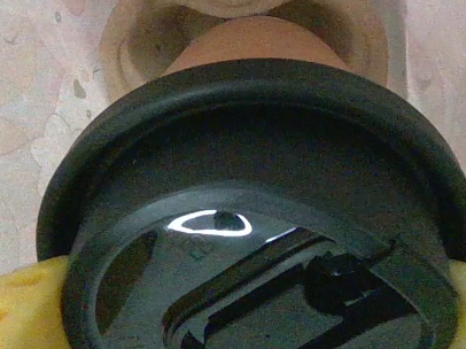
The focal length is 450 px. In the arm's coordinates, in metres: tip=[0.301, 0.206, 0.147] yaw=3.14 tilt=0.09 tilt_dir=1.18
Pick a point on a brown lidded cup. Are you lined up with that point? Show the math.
Brown lidded cup: at (261, 225)
Where the gripper would land: (257, 282)
Offset right in the image ~ 0.001 m
Offset up in the image ~ 0.028 m
Image right, in the arm's axes = (cos(yaw), sin(yaw)) = (cos(3.14), sin(3.14)) = (-1.000, 0.002)
Image up, in the arm's axes = (-sin(yaw), cos(yaw)) = (-0.002, -1.000)
Move = offset right * image right + offset up * image up = 0.001 * (-1.000, 0.002) + 0.028 * (-0.002, -1.000) = (-0.001, -0.028) m
New position = tip + move = (0.301, 0.206) + (-0.001, -0.028) = (0.300, 0.178) m
Distance to move = sqrt((-0.001)**2 + (-0.028)**2) = 0.028 m
Lined up (within 0.02 m)? 0.028 >= 0.02, so no
